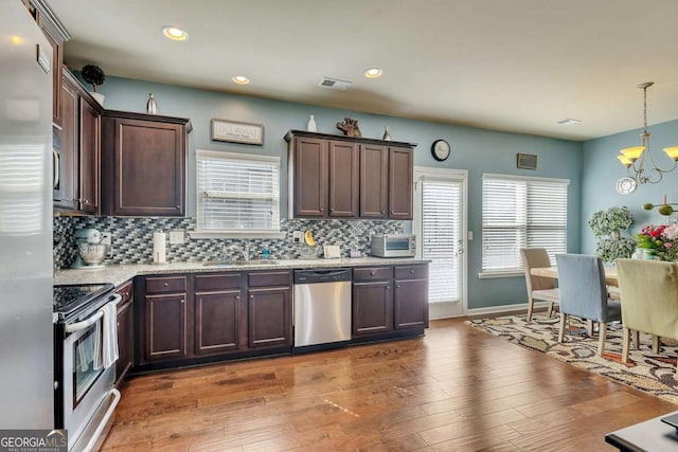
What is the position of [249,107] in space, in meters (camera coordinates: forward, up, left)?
(3.97, 1.37, 1.03)

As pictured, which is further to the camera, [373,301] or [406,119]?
[406,119]

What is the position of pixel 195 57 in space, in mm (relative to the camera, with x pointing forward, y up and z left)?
(3084, 1505, 1283)

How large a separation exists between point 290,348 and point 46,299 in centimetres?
264

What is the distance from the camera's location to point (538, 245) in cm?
566

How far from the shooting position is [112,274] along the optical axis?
2.75 meters

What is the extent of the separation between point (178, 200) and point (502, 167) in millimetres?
4612

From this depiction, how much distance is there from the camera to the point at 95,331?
1.95 m

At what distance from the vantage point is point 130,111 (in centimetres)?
341

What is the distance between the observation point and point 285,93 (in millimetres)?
3902

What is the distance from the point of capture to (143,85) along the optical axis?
357 cm

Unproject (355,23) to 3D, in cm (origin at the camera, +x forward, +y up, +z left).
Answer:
(257, 151, -12)

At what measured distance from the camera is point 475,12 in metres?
2.42

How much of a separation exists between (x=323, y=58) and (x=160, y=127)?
1.68 metres

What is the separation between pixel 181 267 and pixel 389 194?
8.08 feet

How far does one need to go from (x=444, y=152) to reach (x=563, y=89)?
5.15 feet

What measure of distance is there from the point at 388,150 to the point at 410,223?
3.64 feet

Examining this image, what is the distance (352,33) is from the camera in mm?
2697

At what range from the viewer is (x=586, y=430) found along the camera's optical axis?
2.23 metres

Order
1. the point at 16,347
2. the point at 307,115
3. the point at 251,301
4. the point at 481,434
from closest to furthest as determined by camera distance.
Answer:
1. the point at 16,347
2. the point at 481,434
3. the point at 251,301
4. the point at 307,115

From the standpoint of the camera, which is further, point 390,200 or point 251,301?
point 390,200

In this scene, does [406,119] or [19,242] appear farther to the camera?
[406,119]

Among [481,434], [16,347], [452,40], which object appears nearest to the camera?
[16,347]
